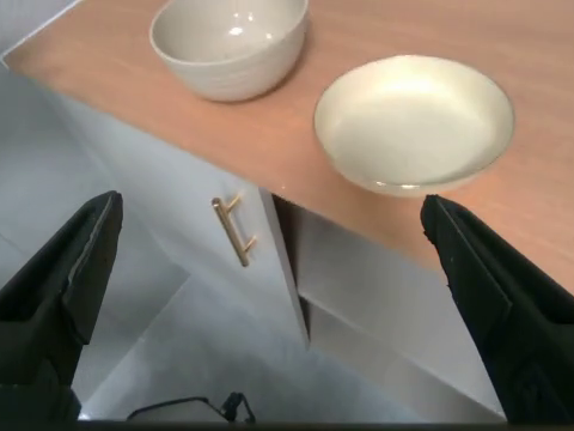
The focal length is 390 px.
### What's the shallow cream dish seen at column 415, row 120's width? Report lengths in cm. Digits only.
13.4

### Compare the shallow cream dish seen at column 415, row 120 with the deep off-white bowl seen at column 229, row 43: which one is closer to the camera?
shallow cream dish

